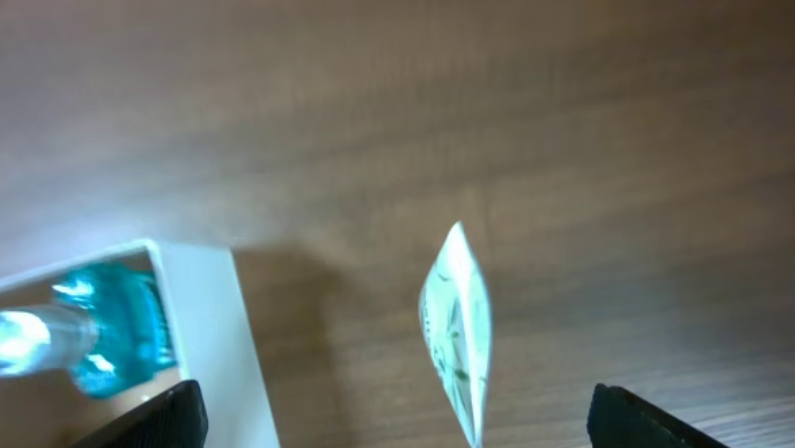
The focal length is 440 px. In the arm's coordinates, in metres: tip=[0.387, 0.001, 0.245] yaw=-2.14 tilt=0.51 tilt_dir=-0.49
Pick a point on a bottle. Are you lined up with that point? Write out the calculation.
Bottle: at (95, 333)
Spot straight below the gripper: (423, 311)
Offset right in the image ≈ -0.169 m
Offset up in the image ≈ -0.003 m
Image right, in the arm's axes = (cos(yaw), sin(yaw)) = (cos(-2.14), sin(-2.14)) = (-0.539, -0.842)
Image up, in the arm's axes = (-sin(yaw), cos(yaw)) = (0.842, -0.539)
Move = offset right × image right + offset up × image up = -0.169 × (-0.539, -0.842) + (-0.003) × (0.842, -0.539) = (0.089, 0.144) m
New position = tip + move = (0.387, 0.001) + (0.089, 0.144) = (0.476, 0.145) m
Distance to move = √(0.089² + 0.144²) = 0.169 m
Lined up (within 0.02 m)? 0.169 ≥ 0.02, so no
